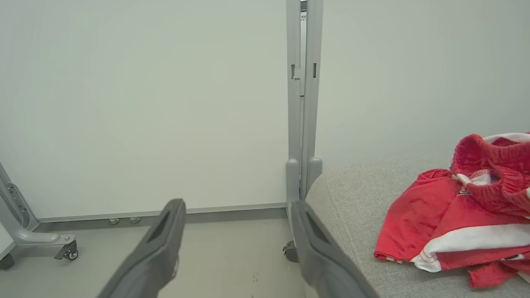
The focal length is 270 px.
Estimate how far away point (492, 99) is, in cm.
68.1
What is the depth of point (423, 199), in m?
0.299
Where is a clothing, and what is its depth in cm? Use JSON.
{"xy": [481, 216], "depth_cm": 25.4}
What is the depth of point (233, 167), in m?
0.841
